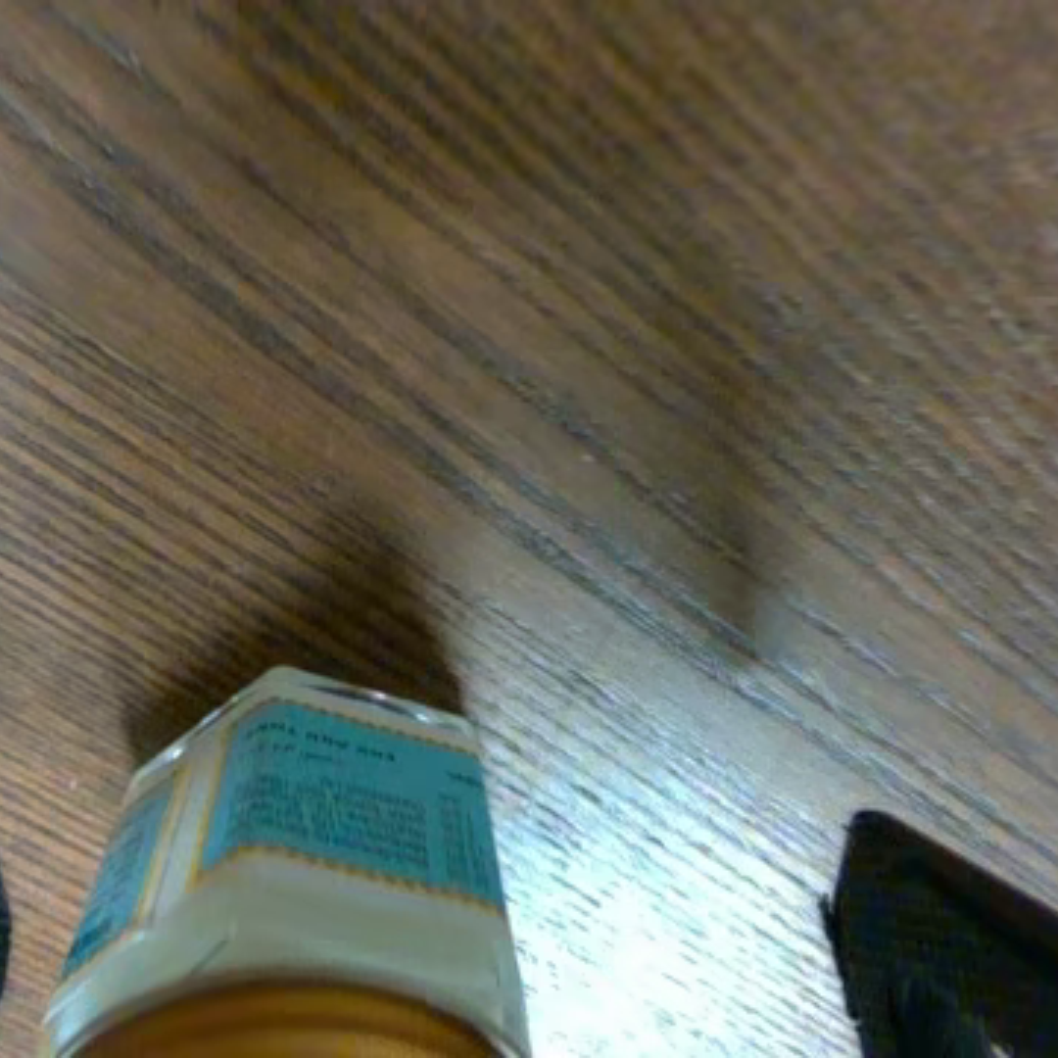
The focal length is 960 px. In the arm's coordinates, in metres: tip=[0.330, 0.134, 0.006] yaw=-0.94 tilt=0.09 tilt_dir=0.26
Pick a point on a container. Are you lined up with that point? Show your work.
Container: at (292, 924)
Where the gripper would land: (416, 762)
Error right in the image: about -0.010 m
Error up in the image: about 0.012 m (measured parallel to the ground, though from here the point appears below the landing spot)
Image right, in the arm's axes = (cos(yaw), sin(yaw)) = (cos(-0.94), sin(-0.94)) = (0.590, -0.808)
Image up, in the arm's axes = (-sin(yaw), cos(yaw)) = (0.808, 0.590)
Move = error right * image right + error up * image up = -0.010 * (0.590, -0.808) + 0.012 * (0.808, 0.590) = (0.004, 0.015) m
New position = tip + move = (0.330, 0.134) + (0.004, 0.015) = (0.334, 0.149) m
Distance to move = sqrt(0.004^2 + 0.015^2) = 0.016 m
Lined up (within 0.02 m)? 0.016 < 0.02, so yes
